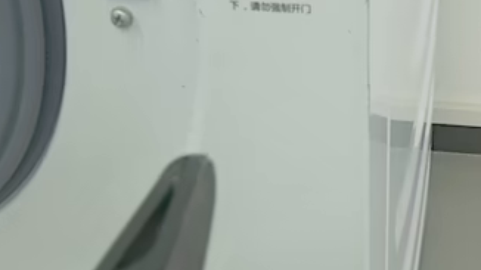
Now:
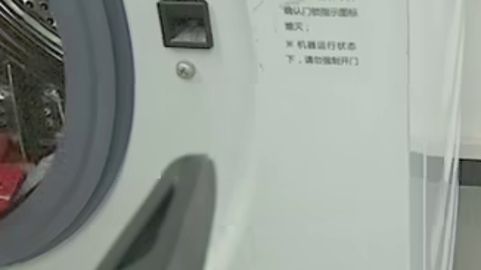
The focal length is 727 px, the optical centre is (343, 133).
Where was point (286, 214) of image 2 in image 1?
[234, 179]
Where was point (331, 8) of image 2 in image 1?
out of view
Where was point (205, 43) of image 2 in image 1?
out of view
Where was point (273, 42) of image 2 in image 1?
out of view
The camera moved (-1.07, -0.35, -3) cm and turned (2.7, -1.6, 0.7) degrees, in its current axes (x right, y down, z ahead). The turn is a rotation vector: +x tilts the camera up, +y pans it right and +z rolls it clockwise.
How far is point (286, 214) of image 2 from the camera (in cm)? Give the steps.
Match in image 1: (234, 179)
Lens distortion: small
With the camera's turn undone = (234, 179) rotated by (-2.7, 1.6, -0.7) degrees = (255, 214)
Shift in x = 255 - 286 = -31 px
Pixels from centre = 255 - 343 = -88 px
Depth = (focal length * move right - pixels from centre * move ahead) / shift = (727 * (-1.07) - (-88) * (-3)) / (-31) = (-777.89 - 264) / (-31) = -1041.89 / (-31) = 33.6 cm
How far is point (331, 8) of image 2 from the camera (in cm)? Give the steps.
Match in image 1: out of view, so can't triangulate
Estimated depth: about 28.1 cm
